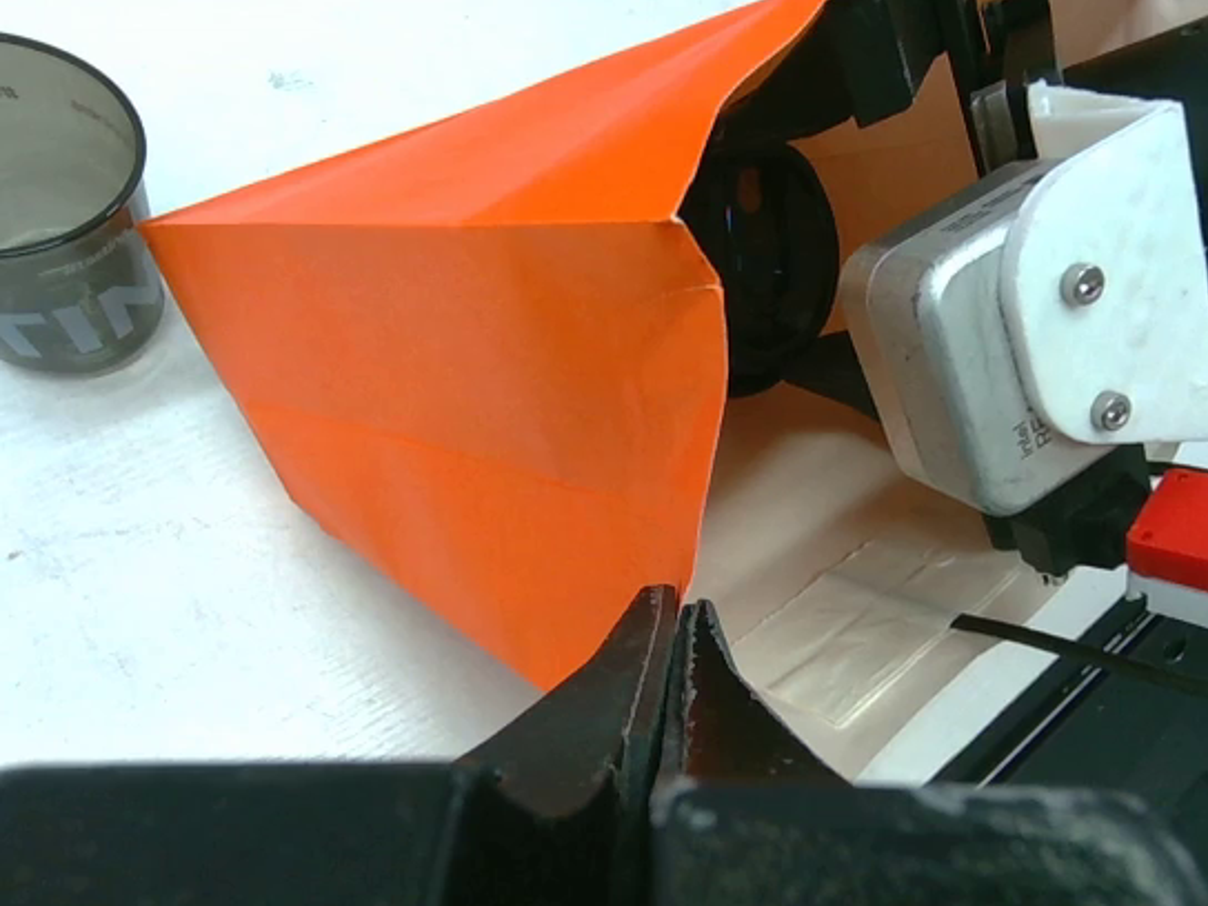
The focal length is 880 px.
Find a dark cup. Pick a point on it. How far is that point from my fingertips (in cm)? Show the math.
Where the fingertips would meet: at (676, 615), depth ≈ 14.9 cm
Dark cup: at (81, 292), depth ≈ 27.7 cm
Forward = object depth - fingertip depth = 27.7 - 14.9 = 12.8 cm
Right of the fingertips ≈ -19.5 cm
Down from the fingertips ≈ -8.8 cm
Distance = sqrt(forward^2 + right^2 + down^2) = sqrt(12.8^2 + (-19.5)^2 + (-8.8)^2) = 24.9 cm
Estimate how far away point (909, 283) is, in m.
0.11
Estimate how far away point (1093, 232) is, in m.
0.11
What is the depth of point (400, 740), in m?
0.32
